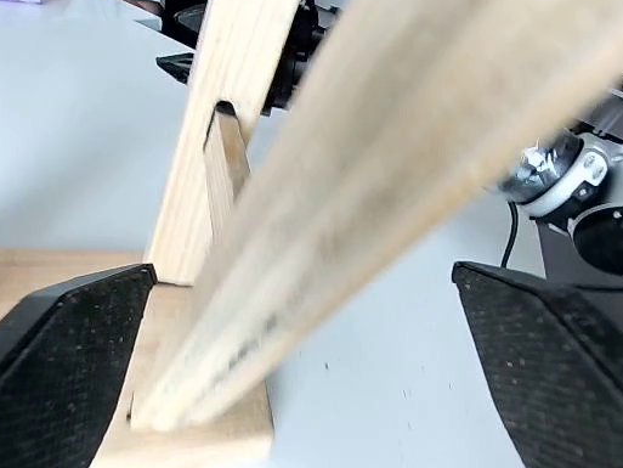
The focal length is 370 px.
<question>What is the true 3D distance from the surface at [460, 263] to the surface at [197, 450]?
[A] 30.3cm [B] 15.5cm [C] 7.9cm</question>
<answer>B</answer>
<question>Could you estimate how far the surface at [197, 450] is from the camera?
[A] 17.2cm [B] 9.6cm [C] 5.4cm</question>
<answer>A</answer>
<question>how about the surface at [510, 274], is it farther than 5.4cm from the camera
[A] No [B] Yes</question>
<answer>B</answer>
<question>The surface at [510, 274] is how far from the surface at [486, 48]?
[A] 7.9cm [B] 23.9cm [C] 4.6cm [D] 13.7cm</question>
<answer>C</answer>
<question>What's the depth to the surface at [119, 277]?
[A] 8.2cm [B] 5.3cm</question>
<answer>A</answer>
